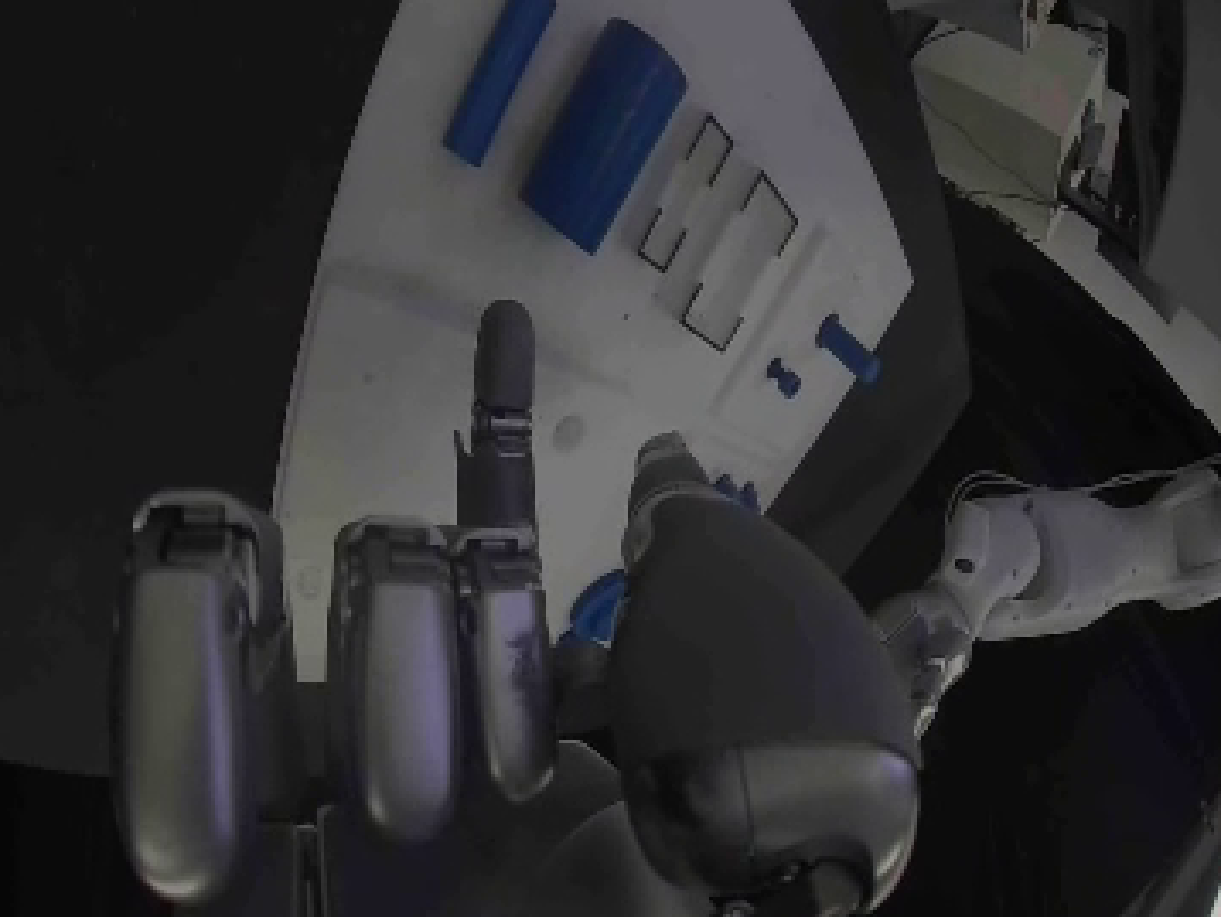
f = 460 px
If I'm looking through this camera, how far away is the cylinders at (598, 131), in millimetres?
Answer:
133mm
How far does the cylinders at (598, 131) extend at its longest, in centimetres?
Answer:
6.1cm
